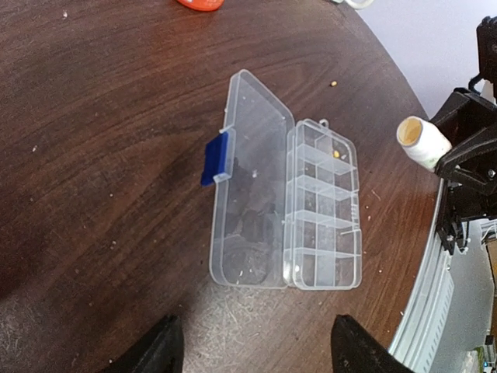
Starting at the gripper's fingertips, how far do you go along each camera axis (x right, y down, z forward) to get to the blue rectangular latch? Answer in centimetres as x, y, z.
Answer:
(-2.1, -7.6, 4.0)
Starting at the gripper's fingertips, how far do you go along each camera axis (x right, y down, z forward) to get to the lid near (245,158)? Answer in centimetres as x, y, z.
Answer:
(-0.6, -7.2, 5.1)
